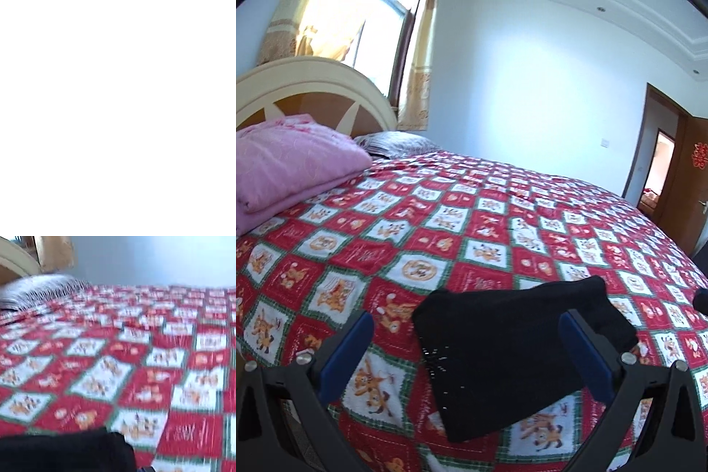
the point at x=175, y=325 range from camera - 757 mm.
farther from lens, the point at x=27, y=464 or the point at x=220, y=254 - The point at x=220, y=254.
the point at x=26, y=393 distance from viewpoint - 460 mm.
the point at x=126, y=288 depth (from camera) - 1475 mm.
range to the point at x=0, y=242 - 1443 mm.
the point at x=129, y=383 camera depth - 482 mm.
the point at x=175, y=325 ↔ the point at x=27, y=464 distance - 601 mm.
